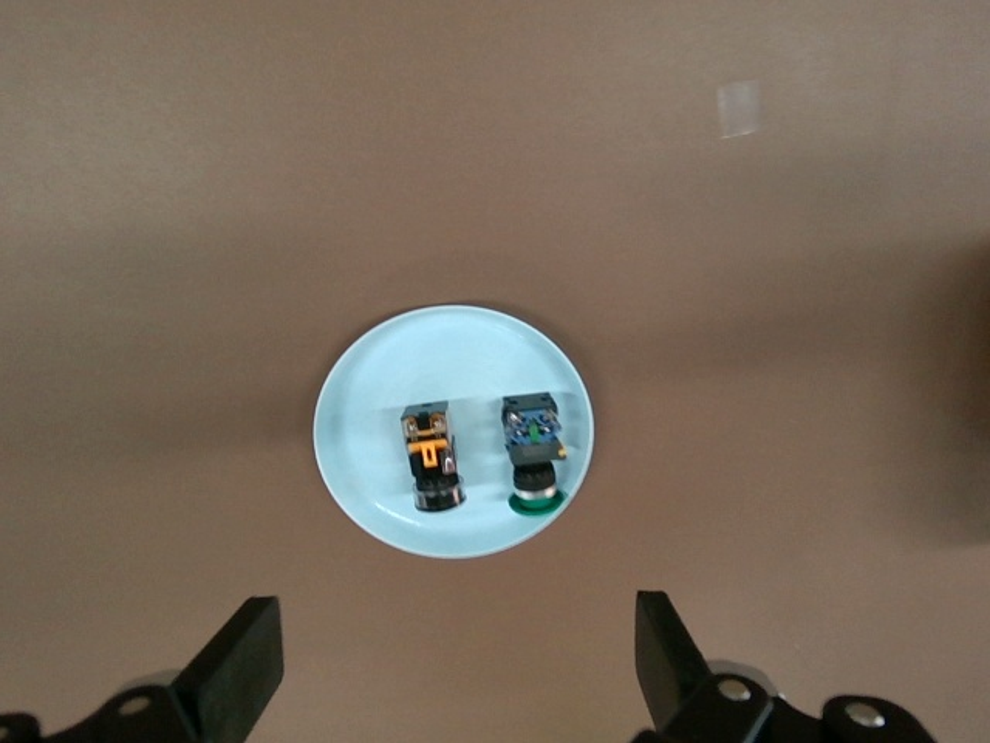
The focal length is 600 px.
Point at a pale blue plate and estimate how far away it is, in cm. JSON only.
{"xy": [469, 356], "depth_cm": 40.0}
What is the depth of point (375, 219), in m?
0.364
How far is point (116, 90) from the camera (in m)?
0.331
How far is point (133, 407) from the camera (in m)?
0.395
